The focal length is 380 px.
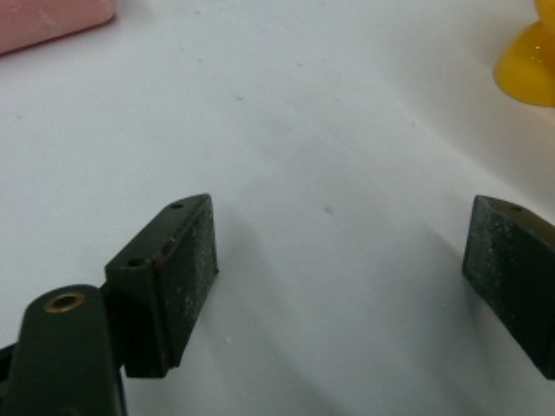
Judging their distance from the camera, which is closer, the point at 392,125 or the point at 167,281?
the point at 167,281

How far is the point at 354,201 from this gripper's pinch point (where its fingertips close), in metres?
0.012

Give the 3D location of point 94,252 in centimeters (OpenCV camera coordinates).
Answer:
(-5.1, 1.3, 11.0)

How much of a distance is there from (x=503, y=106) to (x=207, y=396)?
131 millimetres

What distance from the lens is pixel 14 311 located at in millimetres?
104

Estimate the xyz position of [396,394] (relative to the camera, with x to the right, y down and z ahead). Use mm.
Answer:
(29, 45, 88)

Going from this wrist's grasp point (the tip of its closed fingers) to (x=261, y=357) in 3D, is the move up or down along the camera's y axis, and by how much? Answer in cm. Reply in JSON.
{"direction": "down", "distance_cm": 2.9}

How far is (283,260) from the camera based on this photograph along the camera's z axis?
0.105m

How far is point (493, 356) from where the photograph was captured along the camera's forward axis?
9.0 cm

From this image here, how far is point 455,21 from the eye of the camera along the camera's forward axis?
0.487 feet

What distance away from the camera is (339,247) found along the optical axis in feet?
0.349

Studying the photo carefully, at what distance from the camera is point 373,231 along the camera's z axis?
0.108 meters

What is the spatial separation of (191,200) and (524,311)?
0.073 meters

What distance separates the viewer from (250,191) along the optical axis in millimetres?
117

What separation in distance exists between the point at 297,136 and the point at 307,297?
0.178 feet

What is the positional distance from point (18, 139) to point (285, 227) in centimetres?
9.5

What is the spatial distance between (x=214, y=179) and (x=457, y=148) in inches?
3.13

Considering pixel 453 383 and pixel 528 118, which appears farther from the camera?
pixel 528 118

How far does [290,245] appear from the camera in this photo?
0.108 metres

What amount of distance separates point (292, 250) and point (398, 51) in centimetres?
9.1

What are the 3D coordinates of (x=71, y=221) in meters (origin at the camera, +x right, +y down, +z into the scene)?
(-0.060, 0.004, 0.116)

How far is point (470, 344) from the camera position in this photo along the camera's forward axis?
91mm

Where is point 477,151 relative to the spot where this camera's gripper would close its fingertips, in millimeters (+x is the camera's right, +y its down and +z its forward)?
(47, -27, 7)

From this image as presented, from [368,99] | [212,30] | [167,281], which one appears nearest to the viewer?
[167,281]

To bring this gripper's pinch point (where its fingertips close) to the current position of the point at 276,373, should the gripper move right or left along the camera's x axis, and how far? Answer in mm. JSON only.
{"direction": "left", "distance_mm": 19}

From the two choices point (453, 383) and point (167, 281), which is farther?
point (453, 383)

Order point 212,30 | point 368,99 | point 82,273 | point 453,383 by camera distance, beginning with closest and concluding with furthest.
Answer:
point 453,383 → point 82,273 → point 368,99 → point 212,30
